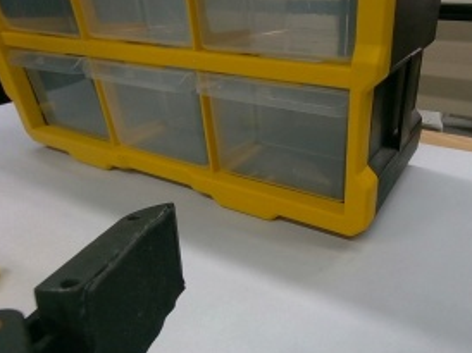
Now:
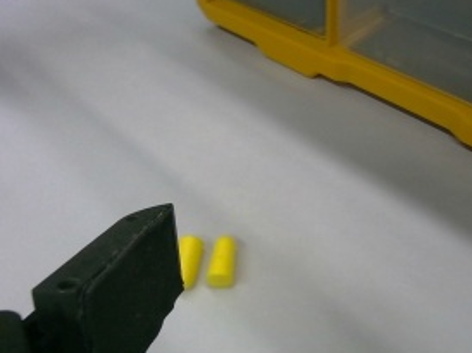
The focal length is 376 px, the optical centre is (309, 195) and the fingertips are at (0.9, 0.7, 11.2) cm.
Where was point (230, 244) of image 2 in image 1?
out of view
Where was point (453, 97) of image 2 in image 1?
[188, 163]
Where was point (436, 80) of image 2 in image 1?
[177, 154]
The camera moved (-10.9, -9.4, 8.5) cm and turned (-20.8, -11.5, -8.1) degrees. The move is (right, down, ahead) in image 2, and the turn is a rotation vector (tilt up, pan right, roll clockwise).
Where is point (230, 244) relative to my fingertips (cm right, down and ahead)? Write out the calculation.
Same point in image 1: out of view, so can't triangulate
Depth by eye ≈ 17.8 cm
Right of the camera = (x - centre x) * depth / focal length = (230 - 309) * 17.8 / 376 = -3.7 cm
Down from the camera = (y - centre y) * depth / focal length = (244 - 195) * 17.8 / 376 = 2.3 cm
Offset = (right, down, depth) - fingertips = (-3.7, 2.3, 17.8) - (0.9, 0.7, 11.2) = (-4.6, 1.6, 6.6) cm
Between the fingers? no
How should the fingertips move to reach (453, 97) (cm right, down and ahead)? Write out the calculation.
Same point in image 1: (188, 163)
Lens distortion: small
Corrected for the turn = (188, 163) rotated by (20.8, 11.5, 8.1) degrees = (275, 6)
Disparity in x = 275 - 453 = -178 px
Pixels from centre = 275 - 309 = -34 px
Depth = (focal length * move right - pixels from centre * move ahead) / disparity = (376 * (-10.9) - (-34) * 8.5) / (-178) = (-4098.4 - (-289)) / (-178) = -3809.4 / (-178) = 21.4 cm
Right of the camera ≈ 8.3 cm
Down from the camera ≈ -5.7 cm
Offset = (right, down, depth) - fingertips = (8.3, -5.7, 21.4) - (0.9, 0.7, 11.2) = (7.4, -6.4, 10.2) cm
Between the fingers? no
